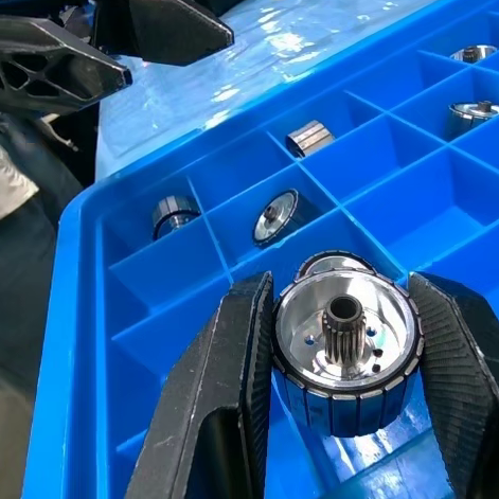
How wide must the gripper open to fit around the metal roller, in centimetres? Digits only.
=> 3.0
